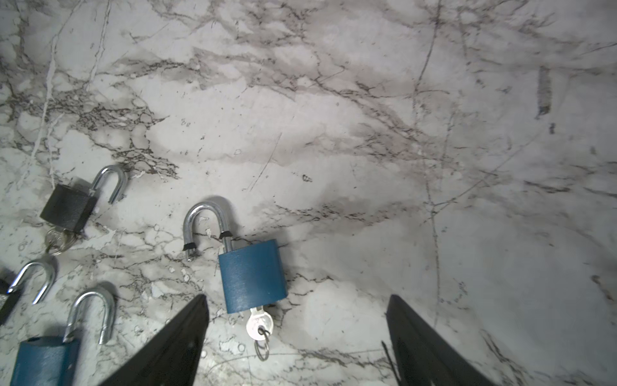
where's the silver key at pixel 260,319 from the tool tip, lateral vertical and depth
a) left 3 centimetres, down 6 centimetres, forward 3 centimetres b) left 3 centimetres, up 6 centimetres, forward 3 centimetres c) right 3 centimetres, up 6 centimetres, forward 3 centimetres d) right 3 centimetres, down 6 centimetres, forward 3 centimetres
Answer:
a
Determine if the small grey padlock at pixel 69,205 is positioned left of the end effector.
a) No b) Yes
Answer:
b
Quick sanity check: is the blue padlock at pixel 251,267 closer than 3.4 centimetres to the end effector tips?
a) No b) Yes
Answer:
a
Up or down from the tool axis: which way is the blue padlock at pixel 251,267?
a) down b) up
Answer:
a
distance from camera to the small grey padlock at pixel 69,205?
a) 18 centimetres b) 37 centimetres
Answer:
a
